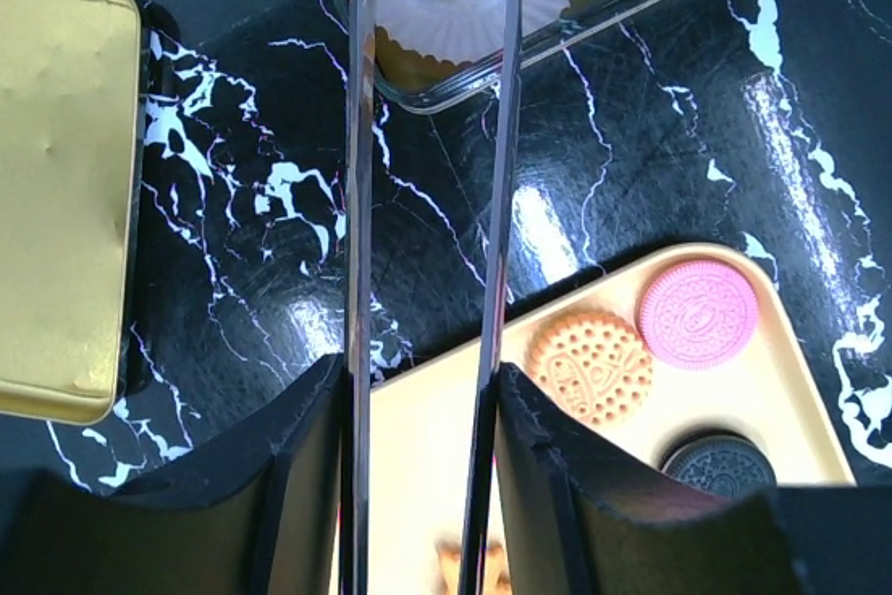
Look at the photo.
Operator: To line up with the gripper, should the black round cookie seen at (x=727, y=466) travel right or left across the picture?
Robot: left
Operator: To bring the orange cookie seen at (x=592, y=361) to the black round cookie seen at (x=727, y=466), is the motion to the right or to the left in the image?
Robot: right
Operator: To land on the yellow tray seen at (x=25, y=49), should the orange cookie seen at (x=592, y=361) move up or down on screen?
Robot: up
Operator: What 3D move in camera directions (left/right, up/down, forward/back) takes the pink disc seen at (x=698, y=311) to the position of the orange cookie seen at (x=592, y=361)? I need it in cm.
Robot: 4.1cm left; 2.0cm down; 0.4cm forward
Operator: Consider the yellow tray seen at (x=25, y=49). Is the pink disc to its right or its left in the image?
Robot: right
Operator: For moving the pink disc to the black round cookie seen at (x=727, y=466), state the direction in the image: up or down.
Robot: down
